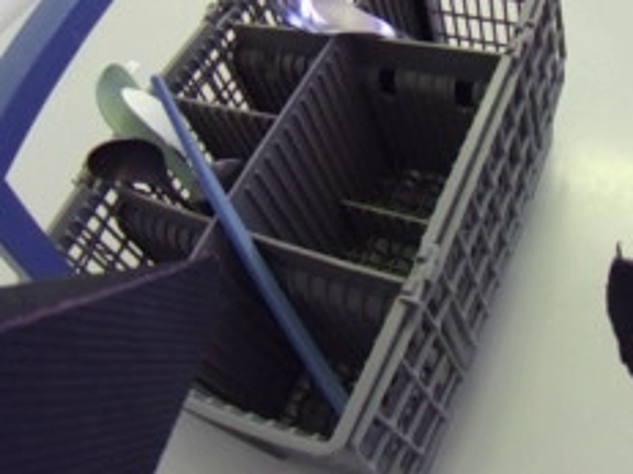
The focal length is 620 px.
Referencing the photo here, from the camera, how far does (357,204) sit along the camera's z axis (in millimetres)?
283

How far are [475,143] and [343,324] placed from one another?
0.081 m

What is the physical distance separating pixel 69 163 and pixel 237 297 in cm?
27.9

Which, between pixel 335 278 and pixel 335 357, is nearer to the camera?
pixel 335 278

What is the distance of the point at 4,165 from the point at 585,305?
0.246 m

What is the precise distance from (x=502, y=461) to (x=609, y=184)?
153mm

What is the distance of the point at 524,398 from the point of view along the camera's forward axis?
0.260 meters

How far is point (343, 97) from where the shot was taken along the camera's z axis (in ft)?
0.847

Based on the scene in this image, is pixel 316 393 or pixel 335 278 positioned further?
pixel 316 393

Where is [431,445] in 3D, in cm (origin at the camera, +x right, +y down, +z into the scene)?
(4.3, 8.6, 23.9)

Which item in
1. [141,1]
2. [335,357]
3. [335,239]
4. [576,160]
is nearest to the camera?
[335,357]

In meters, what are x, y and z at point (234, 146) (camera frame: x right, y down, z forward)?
(-0.037, -0.039, 0.273)

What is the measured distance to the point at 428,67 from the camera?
9.59 inches

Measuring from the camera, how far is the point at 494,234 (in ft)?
0.751

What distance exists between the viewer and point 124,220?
25.6 cm

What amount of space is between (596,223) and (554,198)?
0.026 meters

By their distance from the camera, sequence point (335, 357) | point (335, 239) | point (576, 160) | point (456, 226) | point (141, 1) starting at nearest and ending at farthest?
1. point (456, 226)
2. point (335, 357)
3. point (335, 239)
4. point (576, 160)
5. point (141, 1)

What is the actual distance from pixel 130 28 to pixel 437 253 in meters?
0.448

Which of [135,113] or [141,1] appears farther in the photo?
[141,1]

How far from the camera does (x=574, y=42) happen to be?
0.355 meters

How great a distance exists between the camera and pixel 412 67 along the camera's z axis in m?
0.248

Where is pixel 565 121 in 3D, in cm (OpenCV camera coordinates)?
(14.1, -6.3, 32.7)

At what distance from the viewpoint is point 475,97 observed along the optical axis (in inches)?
9.56
